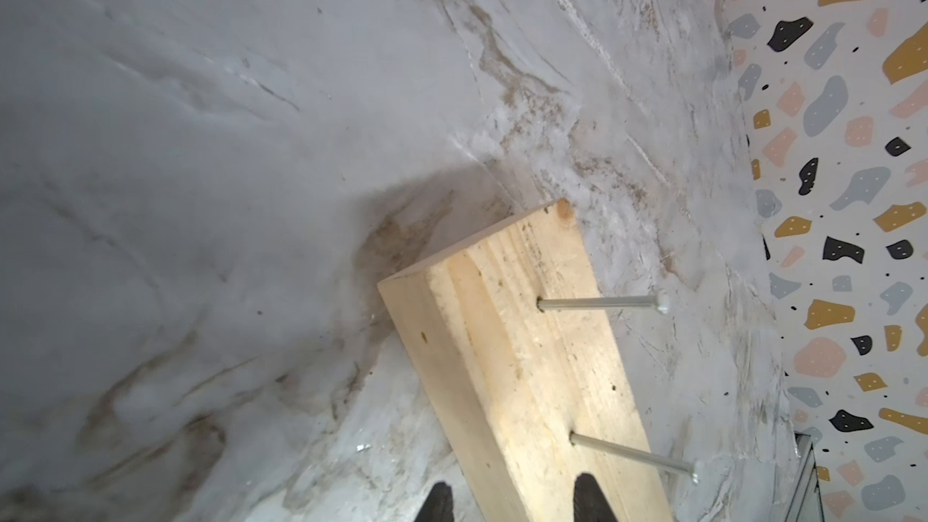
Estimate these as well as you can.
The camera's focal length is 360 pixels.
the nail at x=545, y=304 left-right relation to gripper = right
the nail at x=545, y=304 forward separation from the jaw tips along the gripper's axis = 5 centimetres
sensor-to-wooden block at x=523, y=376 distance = 13 centimetres
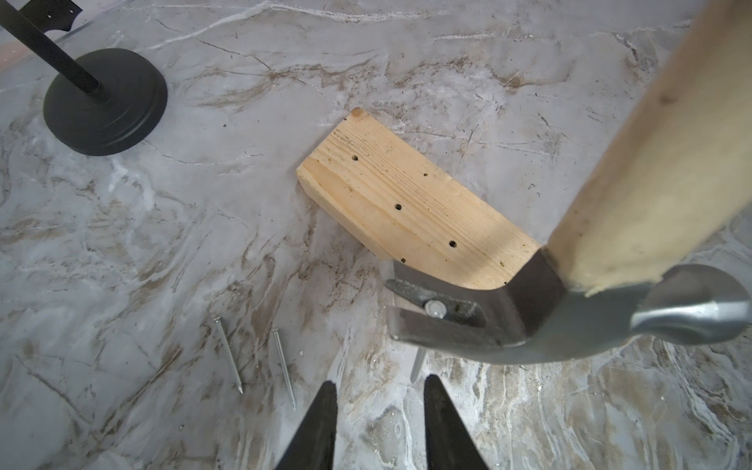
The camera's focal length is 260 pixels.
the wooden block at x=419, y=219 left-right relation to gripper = right
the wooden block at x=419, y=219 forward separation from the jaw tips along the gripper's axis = 12 centimetres
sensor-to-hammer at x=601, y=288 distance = 8 centimetres
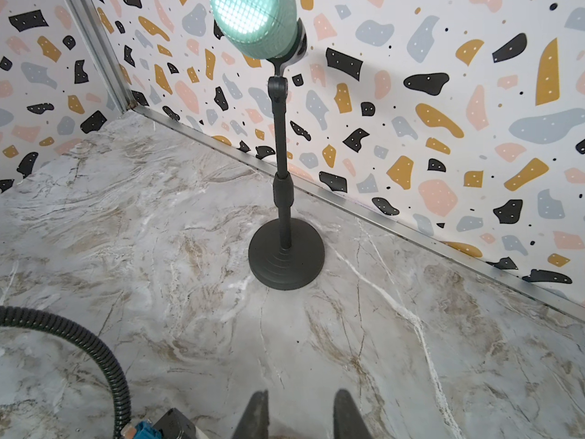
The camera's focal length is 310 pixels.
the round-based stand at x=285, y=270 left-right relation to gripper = left
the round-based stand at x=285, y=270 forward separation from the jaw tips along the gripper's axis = 30 centimetres
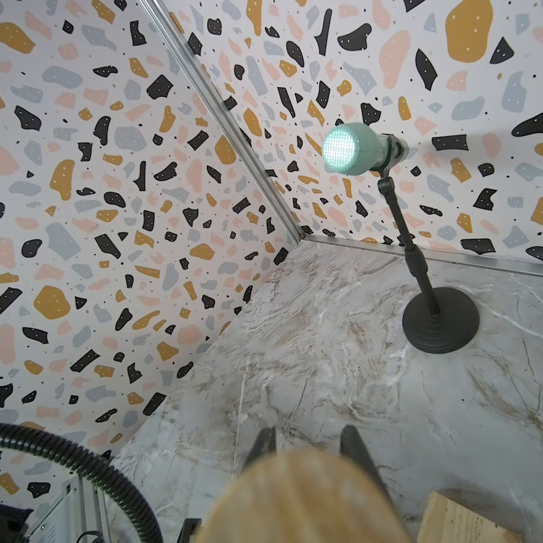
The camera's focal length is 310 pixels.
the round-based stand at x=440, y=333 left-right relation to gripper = right
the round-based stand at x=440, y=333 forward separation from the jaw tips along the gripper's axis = 31 centimetres
